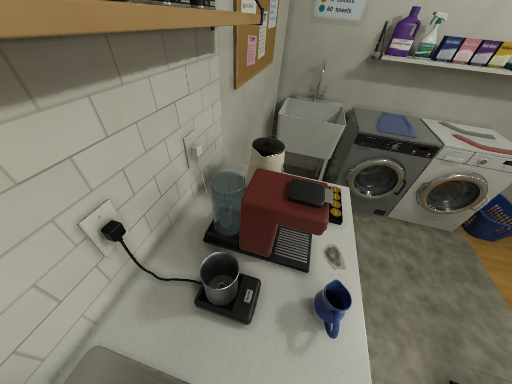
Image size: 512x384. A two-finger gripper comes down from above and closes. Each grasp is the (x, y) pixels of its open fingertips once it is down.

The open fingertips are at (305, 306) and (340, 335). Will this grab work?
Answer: No

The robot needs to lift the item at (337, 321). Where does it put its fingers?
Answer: [[318, 286], [346, 320]]

